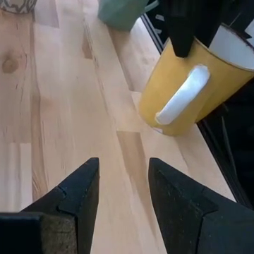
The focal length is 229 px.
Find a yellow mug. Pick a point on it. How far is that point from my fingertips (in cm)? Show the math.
Where the fingertips would meet: at (127, 169), depth ~ 11.0 cm
Yellow mug: at (189, 89), depth ~ 21.0 cm
Ahead = object depth - fingertip depth = 21.0 - 11.0 = 10.0 cm
Right of the fingertips ~ 6.6 cm
Down from the fingertips ~ -5.6 cm
Distance = sqrt(ahead**2 + right**2 + down**2) = sqrt(10.0**2 + 6.6**2 + (-5.6)**2) = 13.2 cm
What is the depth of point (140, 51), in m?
0.393
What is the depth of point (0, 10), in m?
0.323
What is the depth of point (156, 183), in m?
0.092
